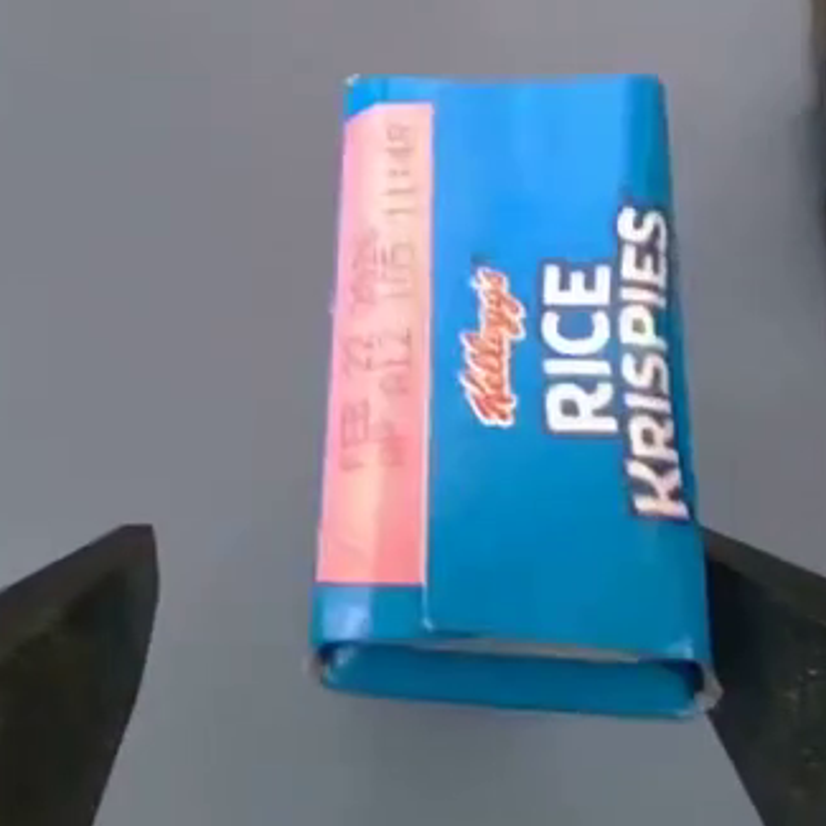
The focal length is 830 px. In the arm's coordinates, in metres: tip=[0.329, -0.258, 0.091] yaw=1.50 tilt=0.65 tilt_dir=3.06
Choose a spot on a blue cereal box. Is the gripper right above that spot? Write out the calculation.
Blue cereal box: at (512, 562)
Going straight down, the gripper lands at: (416, 560)
Error right in the picture ~ 0.005 m
Error up in the picture ~ -0.005 m
Picture right, in the arm's axes = (cos(yaw), sin(yaw)) = (cos(1.50), sin(1.50)) = (0.071, 0.997)
Picture up, in the arm's axes = (-sin(yaw), cos(yaw)) = (-0.997, 0.071)
Move = error right * picture right + error up * picture up = 0.005 * (0.071, 0.997) + (-0.005) * (-0.997, 0.071) = (0.005, 0.005) m
New position = tip + move = (0.329, -0.258) + (0.005, 0.005) = (0.334, -0.253) m
Distance to move = sqrt(0.005**2 + 0.005**2) = 0.007 m
Lined up (within 0.02 m)? 0.007 < 0.02, so yes
